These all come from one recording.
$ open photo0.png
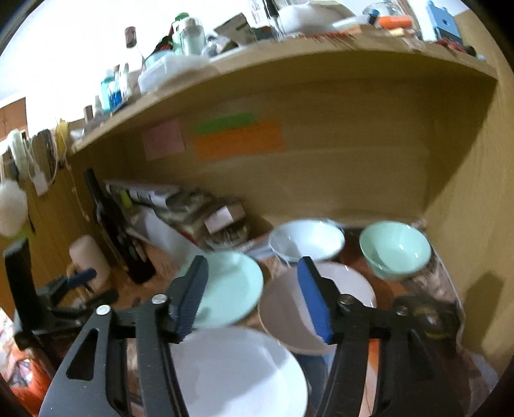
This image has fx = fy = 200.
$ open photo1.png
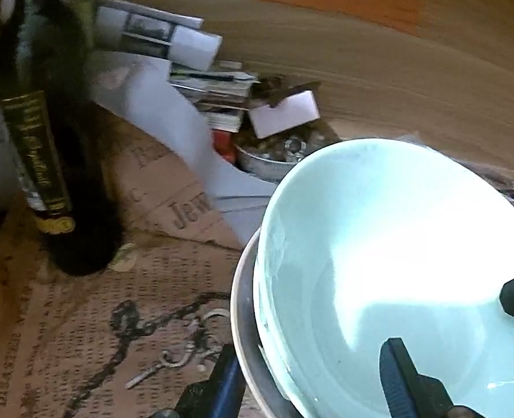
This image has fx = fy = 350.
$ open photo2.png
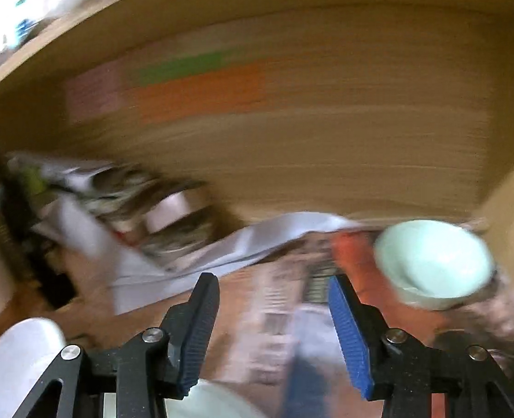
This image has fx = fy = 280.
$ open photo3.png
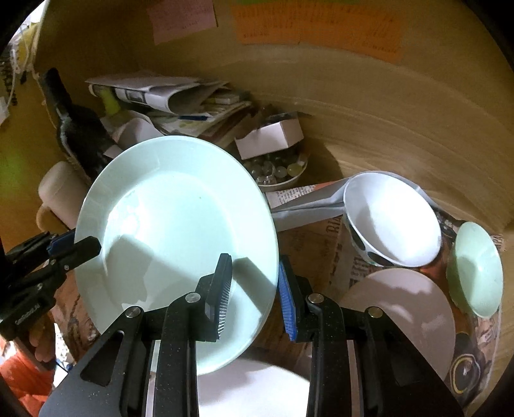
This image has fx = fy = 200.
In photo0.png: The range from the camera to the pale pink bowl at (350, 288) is 245 millimeters.
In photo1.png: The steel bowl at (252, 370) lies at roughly 96 millimeters from the camera.
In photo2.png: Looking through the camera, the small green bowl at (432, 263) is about 332 millimeters away.
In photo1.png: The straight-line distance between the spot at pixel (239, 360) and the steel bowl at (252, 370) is 5 millimeters.
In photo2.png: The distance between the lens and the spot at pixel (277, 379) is 236 millimeters.
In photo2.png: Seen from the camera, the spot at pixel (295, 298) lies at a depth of 330 millimeters.
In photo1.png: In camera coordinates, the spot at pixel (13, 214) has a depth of 269 millimeters.
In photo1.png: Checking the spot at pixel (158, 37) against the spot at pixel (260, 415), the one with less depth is the spot at pixel (260, 415).
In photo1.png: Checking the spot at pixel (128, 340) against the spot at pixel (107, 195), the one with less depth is the spot at pixel (128, 340).
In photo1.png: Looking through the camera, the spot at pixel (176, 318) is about 242 millimeters away.
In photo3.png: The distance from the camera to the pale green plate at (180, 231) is 136 millimeters.
